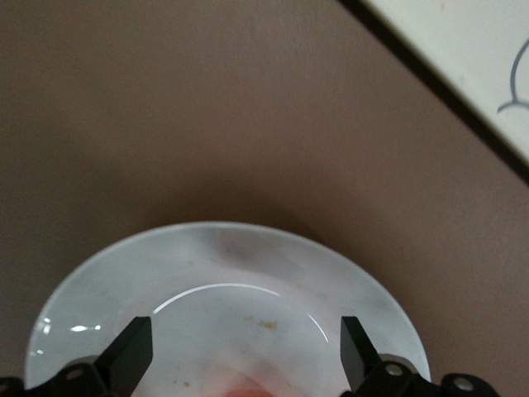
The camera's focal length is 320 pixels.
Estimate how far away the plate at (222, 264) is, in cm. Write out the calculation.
Physical size ≈ 18.8 cm
Opposite edges: (43, 309), (402, 309)
Size in the image = 402 - 43 = 359 px
Depth = focal length × physical size / size in the image = 320 × 18.8 / 359 = 16.8 cm
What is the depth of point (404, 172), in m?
0.17
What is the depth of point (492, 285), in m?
0.19
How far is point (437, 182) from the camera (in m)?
0.17
